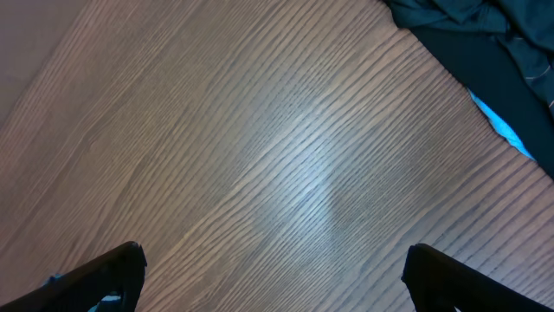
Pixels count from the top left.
The surface at 175,61 lies at roughly 38.3 cm from the camera.
When the surface at 369,200 and the surface at 151,126 are compared by camera distance, the farther is the surface at 151,126.
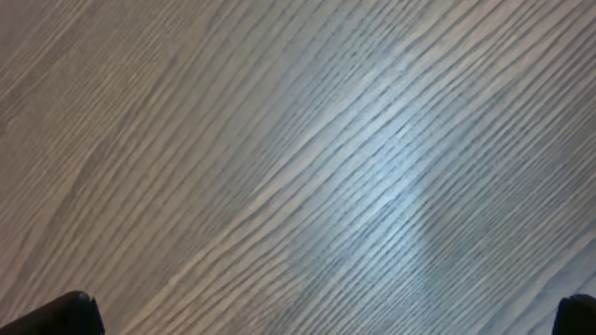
The surface at 209,236 lies at roughly 36.4 cm from the camera.
When the surface at 319,247 and the surface at 550,146 are compared by camera distance, the farther is the surface at 319,247.
